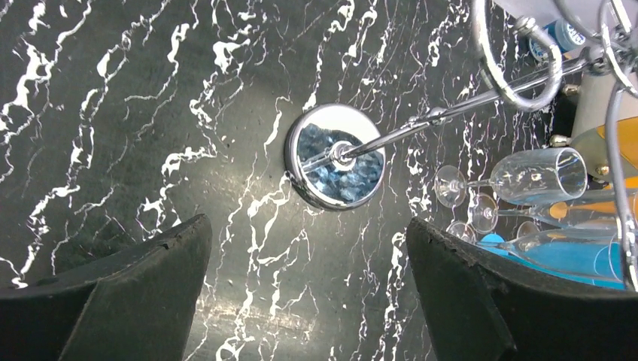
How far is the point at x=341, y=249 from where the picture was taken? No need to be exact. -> The distance between the lens and the point at x=341, y=249 is 437 mm.
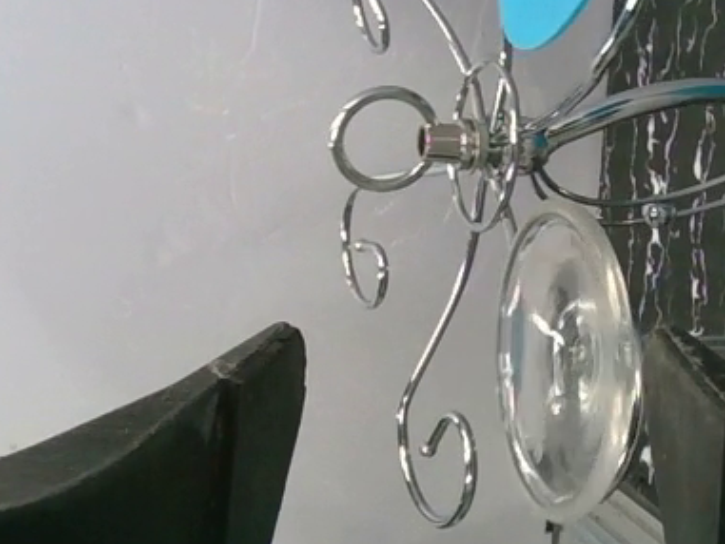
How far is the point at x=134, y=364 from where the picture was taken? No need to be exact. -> The distance between the lens and the point at x=134, y=364 is 721 mm.
